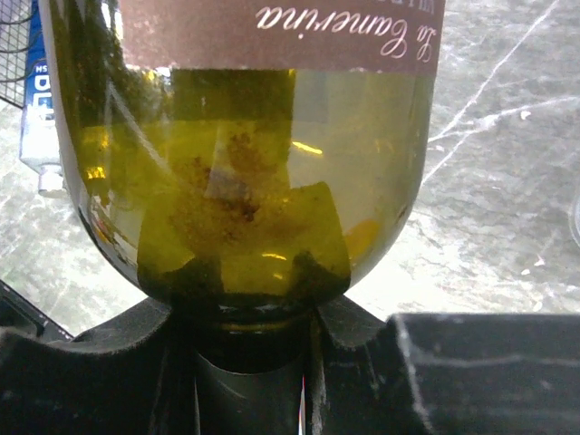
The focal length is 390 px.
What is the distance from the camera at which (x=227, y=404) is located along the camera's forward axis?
0.104m

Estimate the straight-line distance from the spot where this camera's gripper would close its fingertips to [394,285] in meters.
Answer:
0.282

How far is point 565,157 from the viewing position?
15.22 inches

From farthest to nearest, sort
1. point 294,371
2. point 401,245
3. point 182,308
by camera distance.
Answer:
point 401,245 > point 294,371 > point 182,308

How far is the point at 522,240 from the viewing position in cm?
38.1

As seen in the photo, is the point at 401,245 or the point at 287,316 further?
the point at 401,245

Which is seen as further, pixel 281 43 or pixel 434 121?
pixel 434 121

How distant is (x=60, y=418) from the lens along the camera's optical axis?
0.045 metres

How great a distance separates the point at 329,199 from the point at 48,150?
1.589ft

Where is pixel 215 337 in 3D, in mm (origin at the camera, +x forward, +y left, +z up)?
(92, 18, -28)

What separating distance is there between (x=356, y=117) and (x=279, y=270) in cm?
3.2

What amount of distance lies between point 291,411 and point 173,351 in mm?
47

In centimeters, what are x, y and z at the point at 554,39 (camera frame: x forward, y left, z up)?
(41.1, -27.1, 18.3)

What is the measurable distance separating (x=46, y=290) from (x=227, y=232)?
0.536 meters

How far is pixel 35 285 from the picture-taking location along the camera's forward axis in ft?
1.665

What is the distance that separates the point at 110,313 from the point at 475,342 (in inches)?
20.03

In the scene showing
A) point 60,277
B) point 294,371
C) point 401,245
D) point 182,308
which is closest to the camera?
point 182,308

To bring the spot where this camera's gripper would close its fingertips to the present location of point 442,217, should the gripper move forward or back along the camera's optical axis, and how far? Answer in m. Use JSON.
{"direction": "forward", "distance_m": 0.254}

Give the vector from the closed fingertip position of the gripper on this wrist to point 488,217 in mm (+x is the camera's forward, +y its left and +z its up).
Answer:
(243, -207, 18)

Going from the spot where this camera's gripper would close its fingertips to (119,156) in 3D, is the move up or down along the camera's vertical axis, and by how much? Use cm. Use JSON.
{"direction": "up", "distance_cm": 2.9}

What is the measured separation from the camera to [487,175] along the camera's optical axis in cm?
40.1

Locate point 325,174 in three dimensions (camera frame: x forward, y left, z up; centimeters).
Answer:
(7.2, -0.6, 0.8)

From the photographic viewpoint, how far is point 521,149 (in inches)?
15.65

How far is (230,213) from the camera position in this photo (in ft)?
0.235

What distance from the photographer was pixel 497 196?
394 mm

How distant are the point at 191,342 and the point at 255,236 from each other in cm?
3.8
